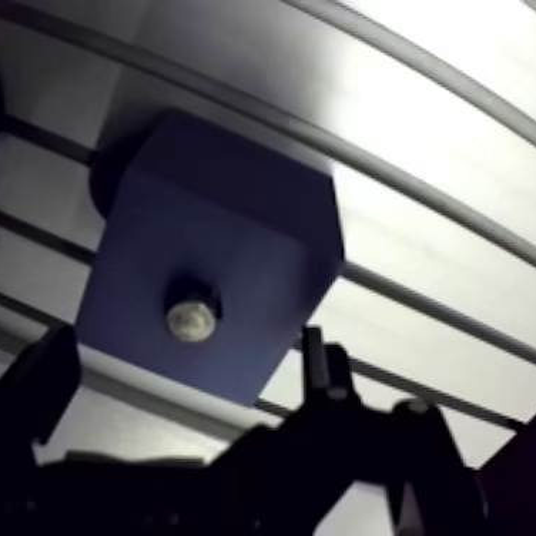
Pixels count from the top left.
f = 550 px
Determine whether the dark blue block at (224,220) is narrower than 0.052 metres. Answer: no
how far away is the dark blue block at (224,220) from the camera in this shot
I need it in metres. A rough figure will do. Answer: 0.17 metres
